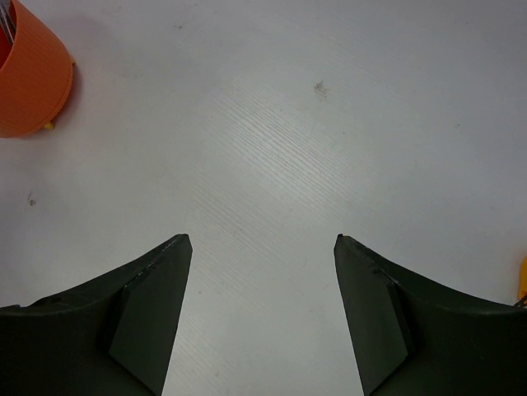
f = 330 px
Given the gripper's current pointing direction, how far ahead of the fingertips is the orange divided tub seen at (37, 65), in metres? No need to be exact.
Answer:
0.24 metres
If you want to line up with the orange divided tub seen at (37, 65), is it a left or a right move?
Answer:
left
